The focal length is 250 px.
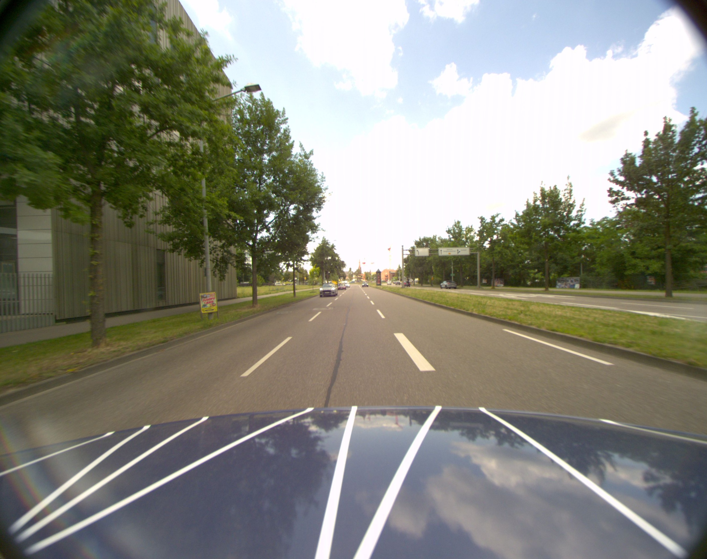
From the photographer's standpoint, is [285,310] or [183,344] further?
[285,310]

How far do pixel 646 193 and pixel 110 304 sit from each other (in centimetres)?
3351

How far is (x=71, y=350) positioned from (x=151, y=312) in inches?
406

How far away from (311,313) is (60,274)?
36.9 feet

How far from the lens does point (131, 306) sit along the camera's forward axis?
14510mm

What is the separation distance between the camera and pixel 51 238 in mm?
10807

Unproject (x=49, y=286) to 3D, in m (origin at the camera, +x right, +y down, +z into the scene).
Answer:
(-13.11, 0.16, 10.66)

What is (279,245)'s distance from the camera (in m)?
18.2

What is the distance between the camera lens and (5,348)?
7.66 m

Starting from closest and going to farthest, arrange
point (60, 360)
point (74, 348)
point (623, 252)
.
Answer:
point (60, 360) < point (74, 348) < point (623, 252)

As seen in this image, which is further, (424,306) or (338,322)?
(424,306)

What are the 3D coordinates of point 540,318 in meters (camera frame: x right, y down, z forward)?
(5.56, 1.08, 7.44)

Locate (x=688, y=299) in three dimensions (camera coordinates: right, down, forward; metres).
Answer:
(18.28, 0.96, 13.59)

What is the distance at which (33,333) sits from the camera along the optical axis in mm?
9715

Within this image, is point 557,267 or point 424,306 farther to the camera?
point 557,267

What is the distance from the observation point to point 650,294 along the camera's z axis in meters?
17.4

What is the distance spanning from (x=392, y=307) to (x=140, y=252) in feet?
51.4

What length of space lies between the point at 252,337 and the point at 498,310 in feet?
29.0

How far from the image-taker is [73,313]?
37.8 ft

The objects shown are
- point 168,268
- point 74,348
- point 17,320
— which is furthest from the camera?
point 168,268

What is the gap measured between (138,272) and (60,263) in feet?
13.1

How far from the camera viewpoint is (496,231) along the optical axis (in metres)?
34.2

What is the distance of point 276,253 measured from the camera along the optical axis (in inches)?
811
